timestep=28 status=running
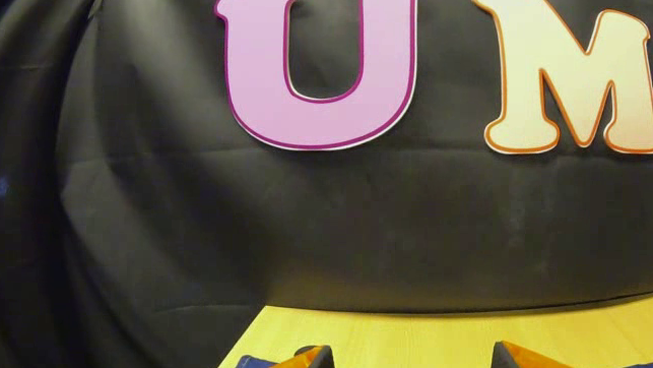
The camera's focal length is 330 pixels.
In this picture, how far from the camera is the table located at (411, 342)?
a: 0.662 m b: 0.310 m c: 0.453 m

c

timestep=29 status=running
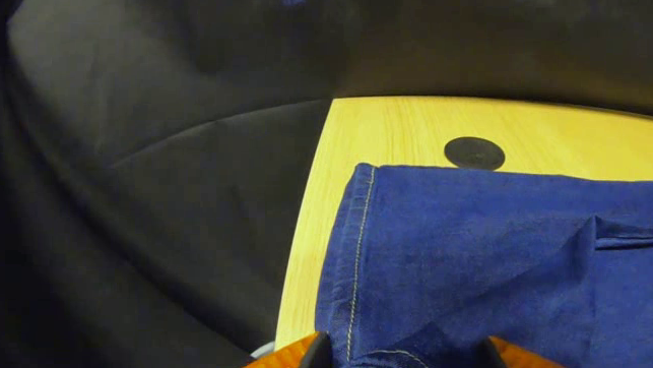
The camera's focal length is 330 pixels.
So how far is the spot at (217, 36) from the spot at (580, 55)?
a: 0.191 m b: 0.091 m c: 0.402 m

c

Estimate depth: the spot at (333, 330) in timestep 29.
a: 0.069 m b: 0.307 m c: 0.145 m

c

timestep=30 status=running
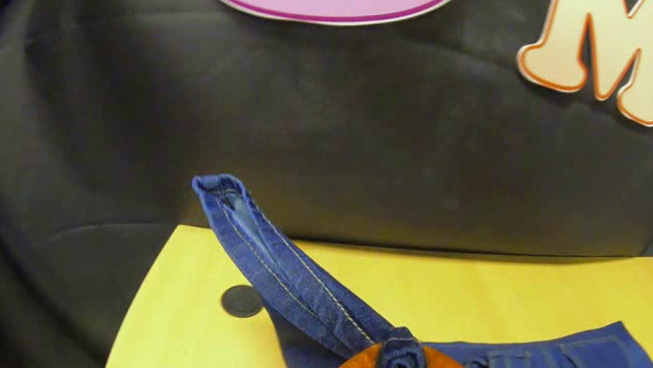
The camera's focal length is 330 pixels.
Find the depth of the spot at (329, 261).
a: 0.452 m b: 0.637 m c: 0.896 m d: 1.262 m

a

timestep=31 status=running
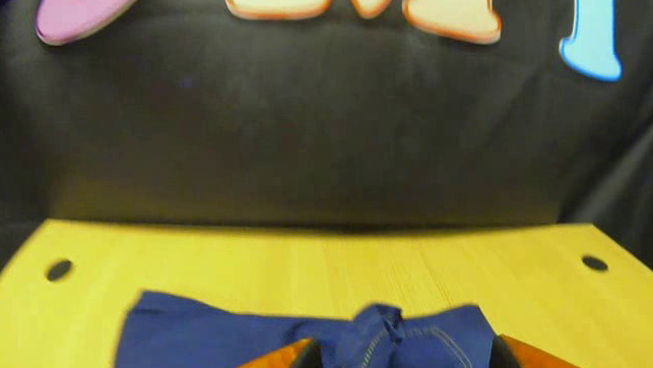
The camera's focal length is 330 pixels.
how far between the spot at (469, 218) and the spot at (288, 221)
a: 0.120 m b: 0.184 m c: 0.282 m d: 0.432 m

c

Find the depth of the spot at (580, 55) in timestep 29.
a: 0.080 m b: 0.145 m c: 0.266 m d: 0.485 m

c

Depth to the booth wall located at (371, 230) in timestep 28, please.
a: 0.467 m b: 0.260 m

a

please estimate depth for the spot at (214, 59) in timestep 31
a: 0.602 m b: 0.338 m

b

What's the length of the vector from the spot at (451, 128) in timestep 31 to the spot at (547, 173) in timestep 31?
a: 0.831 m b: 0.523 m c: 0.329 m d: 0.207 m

d

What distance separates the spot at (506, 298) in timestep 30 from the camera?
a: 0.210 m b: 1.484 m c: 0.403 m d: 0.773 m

c

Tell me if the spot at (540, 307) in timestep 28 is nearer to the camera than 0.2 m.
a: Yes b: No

b

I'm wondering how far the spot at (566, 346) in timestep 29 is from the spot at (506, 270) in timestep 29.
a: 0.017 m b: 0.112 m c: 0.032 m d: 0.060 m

d

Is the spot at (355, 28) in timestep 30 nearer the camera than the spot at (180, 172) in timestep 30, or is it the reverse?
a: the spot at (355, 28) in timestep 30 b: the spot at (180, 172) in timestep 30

a

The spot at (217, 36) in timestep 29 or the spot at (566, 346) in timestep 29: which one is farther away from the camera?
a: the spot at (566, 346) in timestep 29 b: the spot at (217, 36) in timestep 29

b

